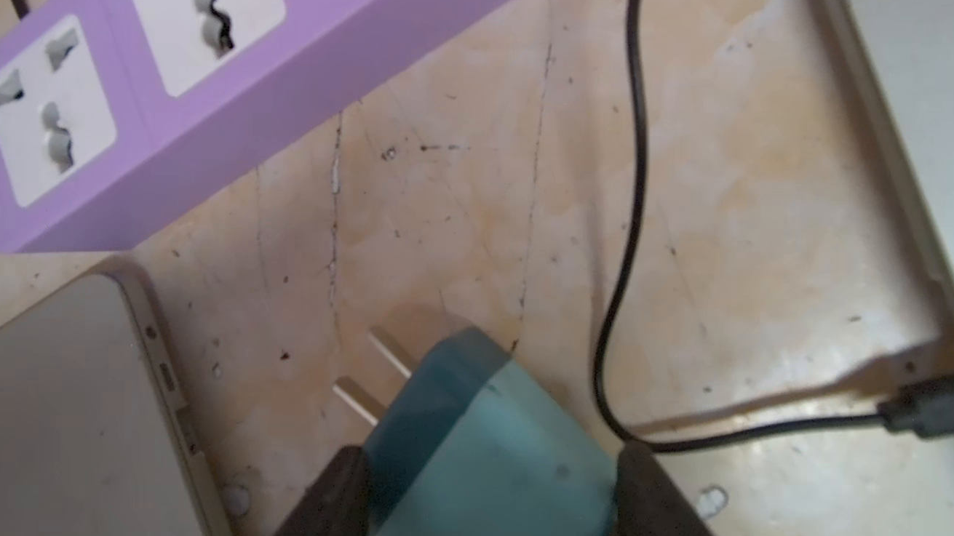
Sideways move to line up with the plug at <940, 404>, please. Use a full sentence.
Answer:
The left/right displacement of the plug at <940, 404> relative to the tool tip is 84 mm right.
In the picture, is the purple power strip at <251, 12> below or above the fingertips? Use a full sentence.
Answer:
The purple power strip at <251, 12> appears above the fingertips in the picture.
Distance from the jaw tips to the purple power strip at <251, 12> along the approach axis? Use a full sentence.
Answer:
Along where the gripper points, the separation between its tips and the purple power strip at <251, 12> is 48 mm.
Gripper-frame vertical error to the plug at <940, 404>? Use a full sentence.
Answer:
Seen from the wrist camera, the plug at <940, 404> sits off the gripper axis vertically, at 15 mm up.
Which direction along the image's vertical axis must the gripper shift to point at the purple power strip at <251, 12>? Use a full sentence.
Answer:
In the gripper's camera frame, the direction toward the purple power strip at <251, 12> is up.
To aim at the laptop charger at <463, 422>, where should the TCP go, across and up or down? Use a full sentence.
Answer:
Depth aside, aligning with the laptop charger at <463, 422> needs a move of 4 mm left and 13 mm up.
